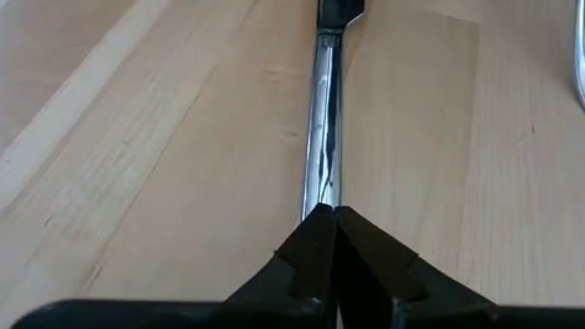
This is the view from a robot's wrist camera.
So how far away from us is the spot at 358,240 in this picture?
0.081 m
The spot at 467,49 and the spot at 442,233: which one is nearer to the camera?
the spot at 442,233
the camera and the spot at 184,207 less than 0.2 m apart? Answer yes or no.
yes
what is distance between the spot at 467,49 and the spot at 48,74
0.142 m
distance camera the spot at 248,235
0.103 m
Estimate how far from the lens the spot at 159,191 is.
0.106 m
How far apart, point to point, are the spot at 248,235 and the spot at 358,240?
0.033 m
